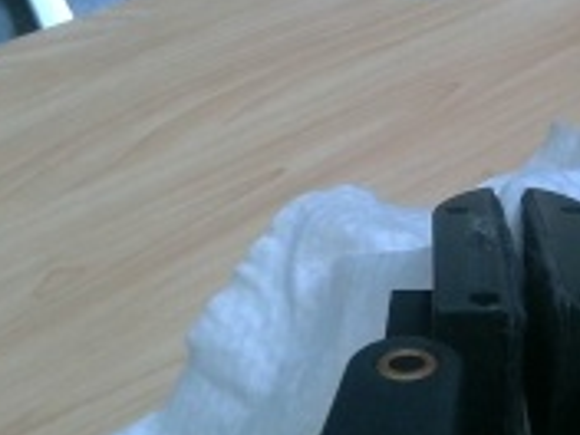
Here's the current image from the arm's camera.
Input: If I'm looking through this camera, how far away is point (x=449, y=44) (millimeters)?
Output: Approximately 374 mm.
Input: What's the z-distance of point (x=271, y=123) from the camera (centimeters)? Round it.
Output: I'd say 36 cm.
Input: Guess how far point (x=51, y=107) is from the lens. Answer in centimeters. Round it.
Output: Estimated at 40 cm.
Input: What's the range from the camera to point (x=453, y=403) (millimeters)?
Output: Its depth is about 64 mm.
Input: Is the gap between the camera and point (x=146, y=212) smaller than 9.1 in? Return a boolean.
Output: false
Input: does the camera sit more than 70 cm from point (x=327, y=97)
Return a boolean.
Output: false
